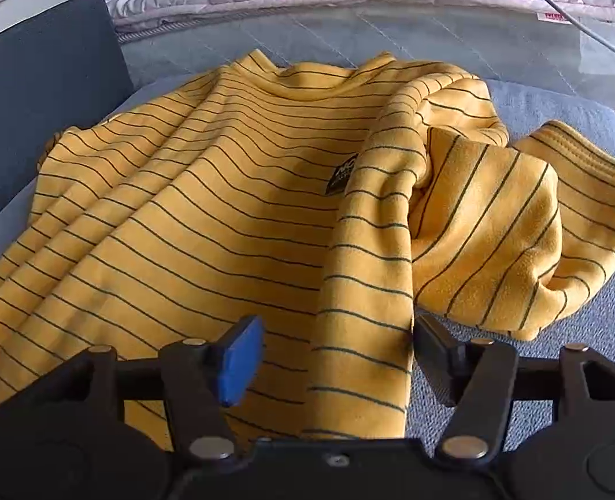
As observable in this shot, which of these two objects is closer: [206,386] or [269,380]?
[206,386]

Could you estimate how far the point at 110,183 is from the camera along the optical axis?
285 mm

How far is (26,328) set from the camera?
20.4 cm

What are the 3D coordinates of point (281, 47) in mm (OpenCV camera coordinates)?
(-33, -236, 459)

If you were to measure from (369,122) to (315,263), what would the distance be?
0.134 metres

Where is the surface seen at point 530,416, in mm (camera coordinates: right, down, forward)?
(82, 65, 136)

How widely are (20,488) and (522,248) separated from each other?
0.190 m

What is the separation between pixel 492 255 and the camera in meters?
0.176

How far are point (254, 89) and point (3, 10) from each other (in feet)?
5.829

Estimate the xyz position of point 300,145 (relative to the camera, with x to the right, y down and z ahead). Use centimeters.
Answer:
(-0.5, -7.5, 30.1)

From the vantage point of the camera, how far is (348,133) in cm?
30.0

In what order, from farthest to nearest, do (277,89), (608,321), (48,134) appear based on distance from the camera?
(48,134) > (277,89) > (608,321)

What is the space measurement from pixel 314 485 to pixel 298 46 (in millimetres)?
480

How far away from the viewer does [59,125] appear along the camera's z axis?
44.4cm

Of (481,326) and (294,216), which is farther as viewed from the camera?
(294,216)

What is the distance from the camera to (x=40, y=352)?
0.640 feet

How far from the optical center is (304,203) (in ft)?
0.846

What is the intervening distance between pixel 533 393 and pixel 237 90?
33.6cm

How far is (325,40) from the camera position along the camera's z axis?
1.427 ft

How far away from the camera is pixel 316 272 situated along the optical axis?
21.7cm

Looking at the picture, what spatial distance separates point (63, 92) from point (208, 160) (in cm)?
31.4

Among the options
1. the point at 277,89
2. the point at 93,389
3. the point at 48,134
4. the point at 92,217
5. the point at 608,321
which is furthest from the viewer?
the point at 48,134

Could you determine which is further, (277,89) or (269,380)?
(277,89)
